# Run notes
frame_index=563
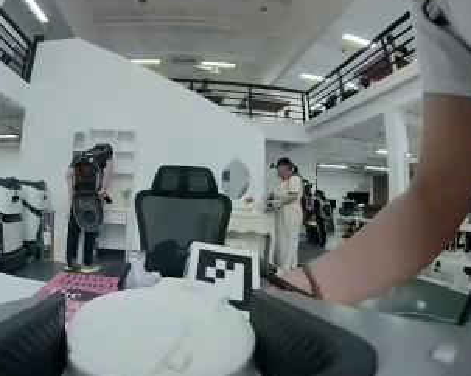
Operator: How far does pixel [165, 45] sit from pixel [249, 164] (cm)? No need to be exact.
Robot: 233 cm
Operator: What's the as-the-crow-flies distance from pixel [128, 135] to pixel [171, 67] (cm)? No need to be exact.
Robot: 173 cm
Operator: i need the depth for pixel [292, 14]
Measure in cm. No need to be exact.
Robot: 278 cm
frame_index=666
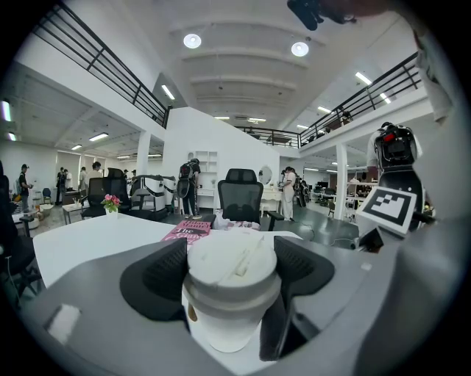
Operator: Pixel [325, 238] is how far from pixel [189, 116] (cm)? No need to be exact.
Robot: 527 cm
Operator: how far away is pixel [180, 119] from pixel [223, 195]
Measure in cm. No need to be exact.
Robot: 374 cm
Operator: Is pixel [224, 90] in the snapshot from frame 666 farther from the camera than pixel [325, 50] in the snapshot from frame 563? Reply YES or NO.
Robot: YES
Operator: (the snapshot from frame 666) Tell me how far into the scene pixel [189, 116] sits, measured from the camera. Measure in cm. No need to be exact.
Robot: 342 cm
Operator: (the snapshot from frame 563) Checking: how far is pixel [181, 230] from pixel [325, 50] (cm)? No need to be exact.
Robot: 381 cm
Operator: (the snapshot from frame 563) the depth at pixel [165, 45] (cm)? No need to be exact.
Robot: 329 cm
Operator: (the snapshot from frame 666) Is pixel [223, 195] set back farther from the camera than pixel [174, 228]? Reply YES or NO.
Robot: YES
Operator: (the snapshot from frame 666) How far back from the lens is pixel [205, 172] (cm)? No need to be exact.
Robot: 335 cm
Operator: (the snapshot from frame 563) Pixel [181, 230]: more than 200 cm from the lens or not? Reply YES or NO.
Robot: NO
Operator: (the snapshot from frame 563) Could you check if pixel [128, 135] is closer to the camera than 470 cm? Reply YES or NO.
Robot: YES
